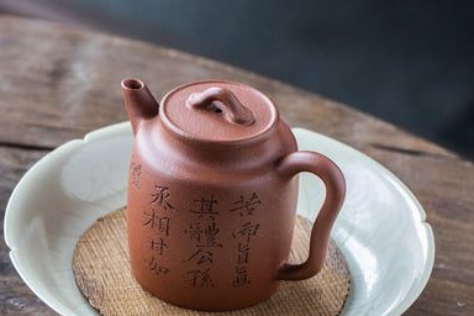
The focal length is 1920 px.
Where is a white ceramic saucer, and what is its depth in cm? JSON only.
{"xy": [100, 189], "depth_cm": 83.3}
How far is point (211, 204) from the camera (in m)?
0.734
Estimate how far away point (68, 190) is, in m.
0.825
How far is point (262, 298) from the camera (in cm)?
76.8
